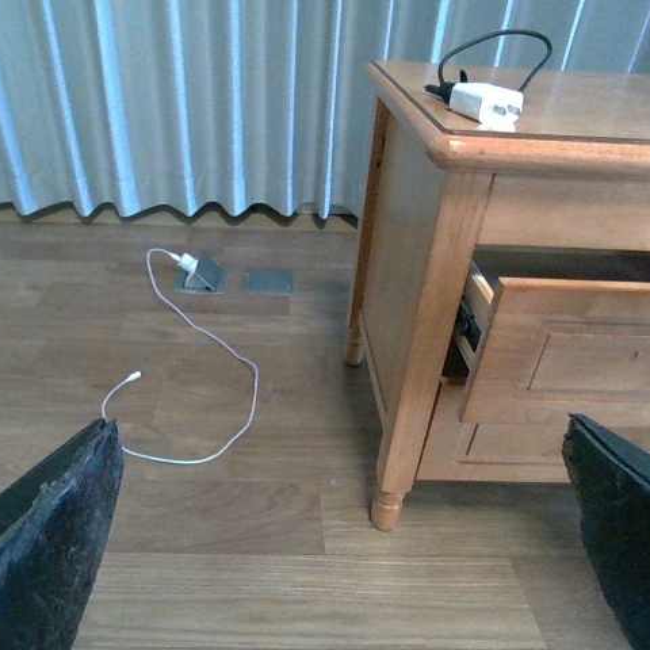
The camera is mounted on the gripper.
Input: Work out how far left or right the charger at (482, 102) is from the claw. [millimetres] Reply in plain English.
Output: Centering the tool tip on the charger at (482, 102) calls for a sideways translation of 150 millimetres to the right.
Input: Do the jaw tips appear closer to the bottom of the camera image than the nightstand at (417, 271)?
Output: Yes.
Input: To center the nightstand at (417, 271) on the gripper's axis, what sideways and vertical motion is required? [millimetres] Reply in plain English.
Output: In the tool frame, pointing the fingers straight at the nightstand at (417, 271) calls for a shift of 120 millimetres to the right and 134 millimetres down.
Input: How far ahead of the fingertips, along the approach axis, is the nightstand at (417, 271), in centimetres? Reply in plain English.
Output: For the fingertips to be even with the nightstand at (417, 271), the arm must advance 39.1 centimetres.
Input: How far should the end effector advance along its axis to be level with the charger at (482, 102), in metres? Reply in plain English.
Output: Counting only the direction the gripper points, the charger at (482, 102) is ahead of the jaw tips by 0.377 metres.
